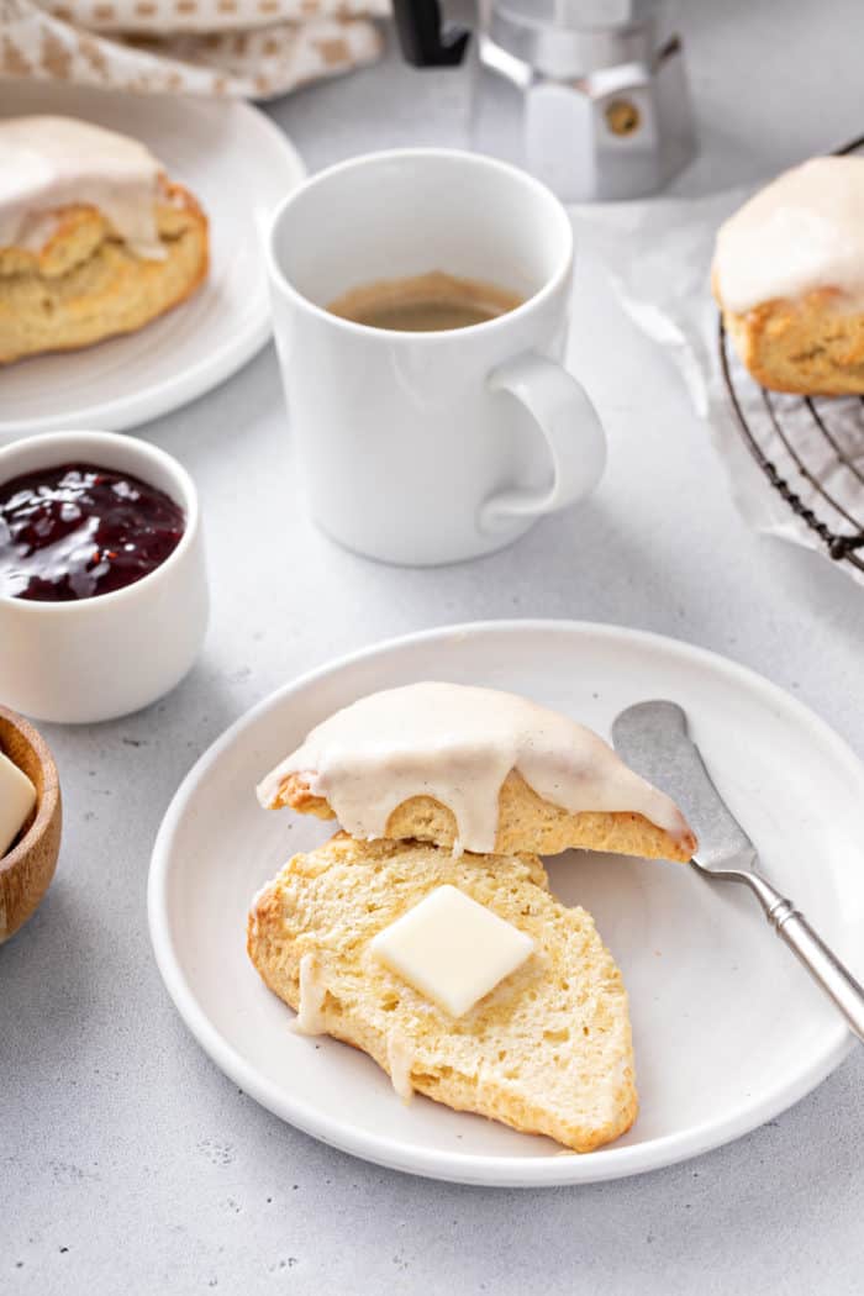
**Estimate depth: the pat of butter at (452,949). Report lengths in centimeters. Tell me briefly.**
Estimated at 53.0 centimeters.

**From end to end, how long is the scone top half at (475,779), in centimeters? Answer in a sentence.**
My estimate is 9.7 centimeters.

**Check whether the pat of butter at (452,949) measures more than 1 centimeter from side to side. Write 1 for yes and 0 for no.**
1

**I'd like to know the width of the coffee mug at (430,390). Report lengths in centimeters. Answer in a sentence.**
My estimate is 8.1 centimeters.

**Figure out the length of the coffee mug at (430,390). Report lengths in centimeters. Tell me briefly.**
Maybe 11.8 centimeters.

